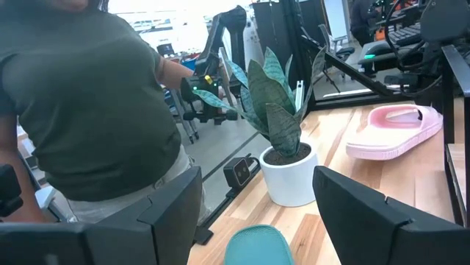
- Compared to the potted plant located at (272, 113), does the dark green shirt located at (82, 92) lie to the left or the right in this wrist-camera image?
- Left
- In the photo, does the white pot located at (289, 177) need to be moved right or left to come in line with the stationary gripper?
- Left
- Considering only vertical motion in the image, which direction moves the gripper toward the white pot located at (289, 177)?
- Down
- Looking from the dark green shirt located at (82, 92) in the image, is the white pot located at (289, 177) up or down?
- Down
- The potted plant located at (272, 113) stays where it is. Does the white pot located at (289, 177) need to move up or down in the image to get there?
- Up
